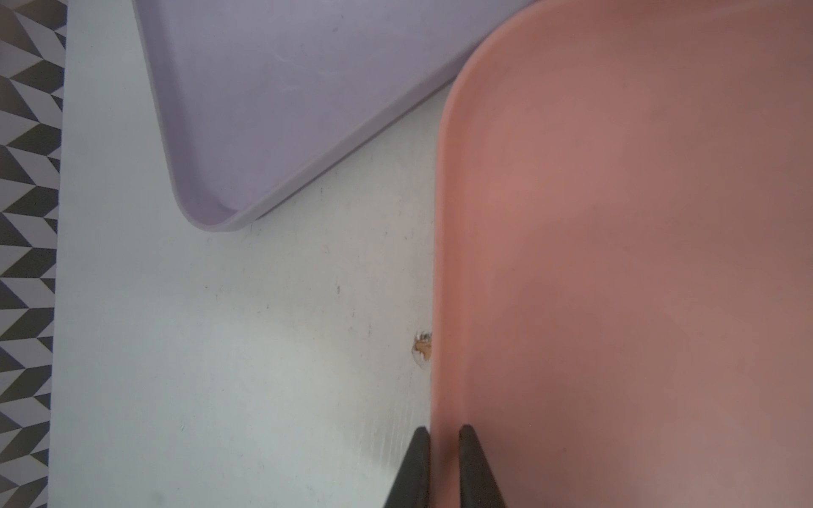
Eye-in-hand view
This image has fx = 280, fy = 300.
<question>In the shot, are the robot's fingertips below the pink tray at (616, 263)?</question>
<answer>Yes.</answer>
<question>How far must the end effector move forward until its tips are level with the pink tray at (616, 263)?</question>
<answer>Approx. 0.6 inches.</answer>
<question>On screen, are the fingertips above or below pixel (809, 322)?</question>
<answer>Below.</answer>
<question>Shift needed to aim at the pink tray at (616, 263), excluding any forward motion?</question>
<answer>Right 2.3 inches, then up 1.9 inches.</answer>
